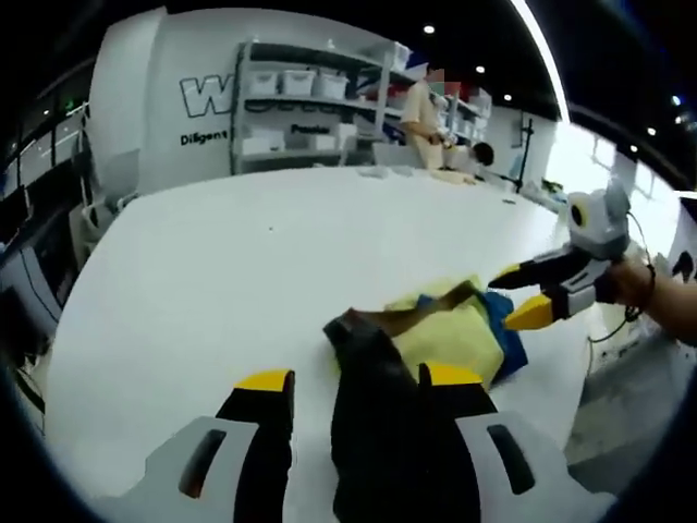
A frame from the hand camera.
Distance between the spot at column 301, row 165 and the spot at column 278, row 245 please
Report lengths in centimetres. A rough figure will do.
roughly 242 centimetres

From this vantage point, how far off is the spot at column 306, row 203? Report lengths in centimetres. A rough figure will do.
59 centimetres or so.

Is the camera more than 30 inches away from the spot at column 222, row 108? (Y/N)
Y

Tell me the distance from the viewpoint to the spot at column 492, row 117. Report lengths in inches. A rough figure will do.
The spot at column 492, row 117 sits about 158 inches away.

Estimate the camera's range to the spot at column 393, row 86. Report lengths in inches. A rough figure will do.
It's roughly 101 inches from the lens.

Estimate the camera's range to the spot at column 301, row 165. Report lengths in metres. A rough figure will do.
Roughly 2.50 metres from the viewpoint.

